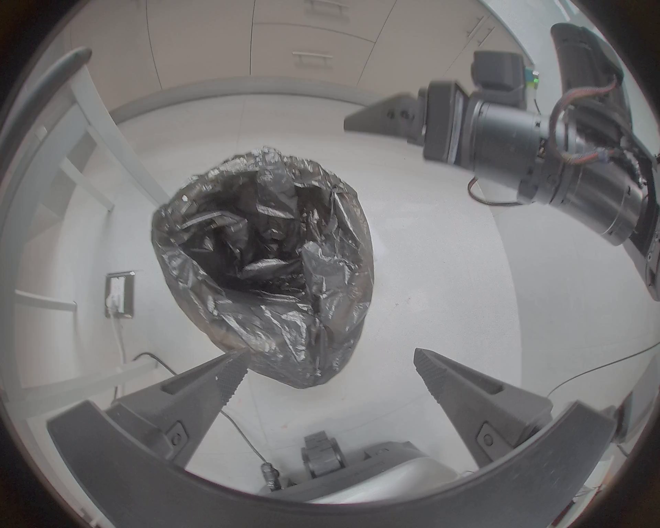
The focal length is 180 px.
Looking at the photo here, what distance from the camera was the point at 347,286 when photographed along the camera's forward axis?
0.18 meters

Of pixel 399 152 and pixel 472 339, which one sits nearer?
pixel 472 339

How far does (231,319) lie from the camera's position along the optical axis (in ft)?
0.46

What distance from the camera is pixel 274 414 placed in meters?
0.33

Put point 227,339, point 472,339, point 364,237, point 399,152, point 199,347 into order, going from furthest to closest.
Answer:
point 399,152 → point 472,339 → point 199,347 → point 364,237 → point 227,339

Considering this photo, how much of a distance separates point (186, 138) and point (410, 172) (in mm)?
848

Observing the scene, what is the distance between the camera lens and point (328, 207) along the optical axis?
21.2 cm

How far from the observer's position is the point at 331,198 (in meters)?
0.21

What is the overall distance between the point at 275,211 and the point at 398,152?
69.2 centimetres

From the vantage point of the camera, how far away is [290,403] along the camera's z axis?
0.34 metres

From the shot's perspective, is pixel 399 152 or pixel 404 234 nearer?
pixel 404 234

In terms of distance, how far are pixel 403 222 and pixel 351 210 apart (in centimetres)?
41.4

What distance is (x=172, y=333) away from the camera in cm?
30.7

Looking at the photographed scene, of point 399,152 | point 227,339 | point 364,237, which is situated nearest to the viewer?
point 227,339

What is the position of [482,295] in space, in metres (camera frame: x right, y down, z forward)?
(0.640, 0.129, 0.599)

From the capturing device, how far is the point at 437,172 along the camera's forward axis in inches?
27.71

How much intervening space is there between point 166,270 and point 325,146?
0.60m

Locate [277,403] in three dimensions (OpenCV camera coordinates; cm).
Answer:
(-11.9, 31.5, 33.4)

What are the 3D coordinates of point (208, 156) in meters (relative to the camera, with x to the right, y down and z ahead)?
(-0.369, -0.328, 0.428)

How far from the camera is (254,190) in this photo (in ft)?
0.69

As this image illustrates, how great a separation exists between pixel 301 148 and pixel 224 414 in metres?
0.77

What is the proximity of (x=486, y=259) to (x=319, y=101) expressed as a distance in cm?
104.8

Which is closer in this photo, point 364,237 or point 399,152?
point 364,237
